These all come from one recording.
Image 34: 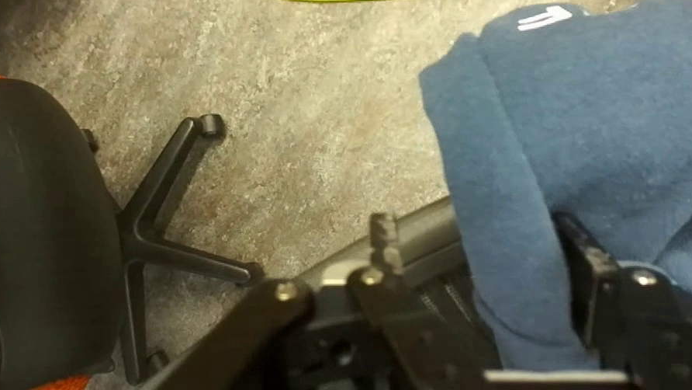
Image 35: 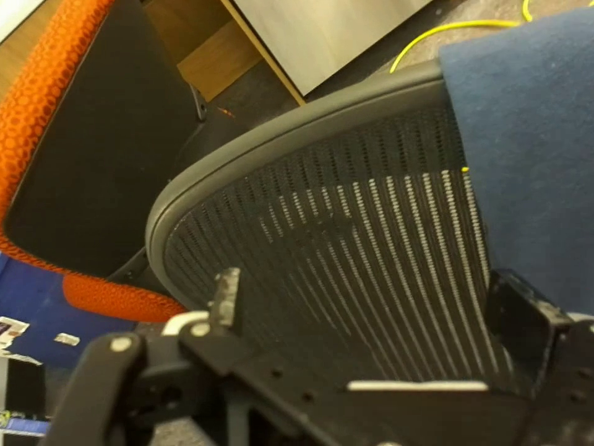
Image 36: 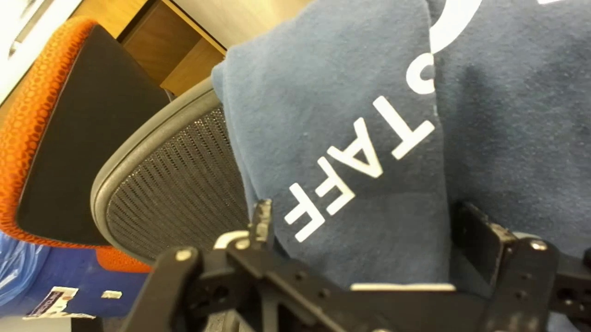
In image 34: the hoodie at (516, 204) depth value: 14.7 centimetres
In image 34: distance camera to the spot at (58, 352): 73.8 centimetres
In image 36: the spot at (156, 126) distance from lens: 27.5 centimetres
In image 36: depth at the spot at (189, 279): 9.9 centimetres
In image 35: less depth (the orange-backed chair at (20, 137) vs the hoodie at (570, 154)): The hoodie
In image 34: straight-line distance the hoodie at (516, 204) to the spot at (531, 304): 2.6 centimetres
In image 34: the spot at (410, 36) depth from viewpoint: 116.7 centimetres
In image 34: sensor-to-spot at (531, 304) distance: 14.8 centimetres
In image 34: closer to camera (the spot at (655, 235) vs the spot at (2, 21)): The spot at (655, 235)
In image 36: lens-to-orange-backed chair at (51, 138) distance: 60.0 centimetres
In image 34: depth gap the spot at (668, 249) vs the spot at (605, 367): 3.5 centimetres
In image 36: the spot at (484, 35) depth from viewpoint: 12.9 centimetres
